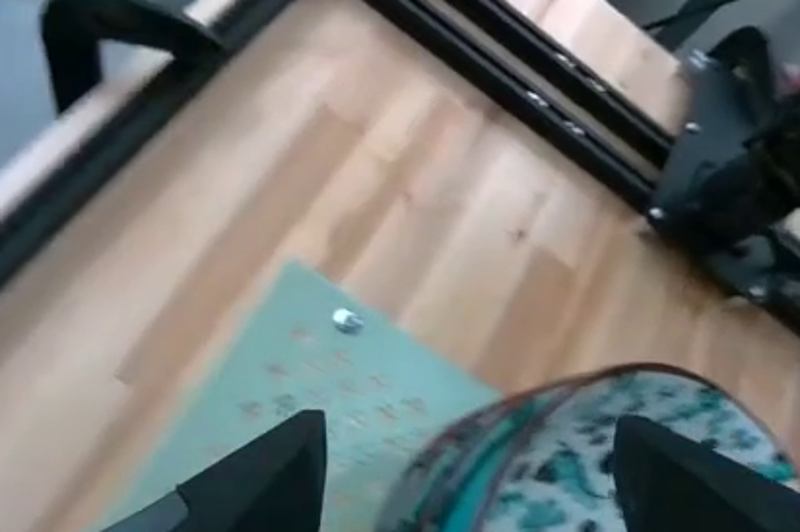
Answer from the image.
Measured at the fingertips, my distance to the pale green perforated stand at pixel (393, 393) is 114 millimeters.
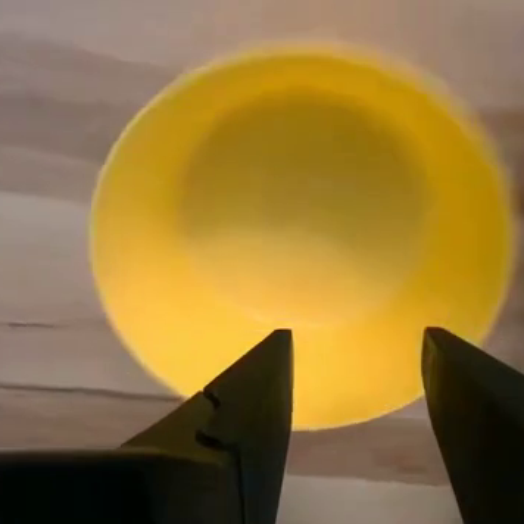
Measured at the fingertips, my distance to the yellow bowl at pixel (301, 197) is 78 millimeters.
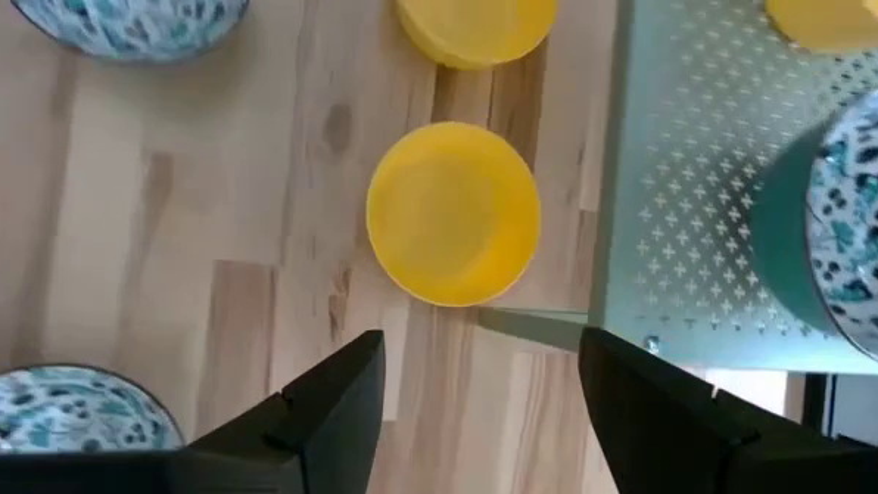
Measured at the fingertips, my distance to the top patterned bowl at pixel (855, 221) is 158 millimeters.
